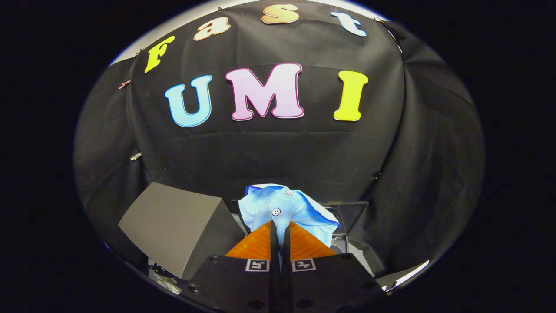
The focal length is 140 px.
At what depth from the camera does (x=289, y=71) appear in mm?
529

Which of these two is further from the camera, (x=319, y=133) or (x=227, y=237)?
(x=319, y=133)

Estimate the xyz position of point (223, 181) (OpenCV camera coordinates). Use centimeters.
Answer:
(-39.3, 14.5, 91.7)

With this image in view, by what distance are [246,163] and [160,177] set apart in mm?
922

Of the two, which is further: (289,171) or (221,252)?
(289,171)

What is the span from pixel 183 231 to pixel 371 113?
3.148ft

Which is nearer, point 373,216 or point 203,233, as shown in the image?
point 203,233

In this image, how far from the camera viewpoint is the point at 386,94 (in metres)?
0.532

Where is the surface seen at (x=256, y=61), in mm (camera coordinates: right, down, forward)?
(-115, -549, 502)

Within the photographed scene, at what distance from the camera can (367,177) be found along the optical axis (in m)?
0.837

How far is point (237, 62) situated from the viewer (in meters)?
0.502

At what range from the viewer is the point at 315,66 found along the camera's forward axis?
0.507 m

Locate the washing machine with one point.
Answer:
(347,222)

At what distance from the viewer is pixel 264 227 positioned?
0.126 metres

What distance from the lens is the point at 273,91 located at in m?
0.592

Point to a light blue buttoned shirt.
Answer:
(284, 208)

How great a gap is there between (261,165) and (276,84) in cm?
51.5

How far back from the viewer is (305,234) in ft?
0.359

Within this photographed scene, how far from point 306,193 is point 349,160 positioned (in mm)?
385
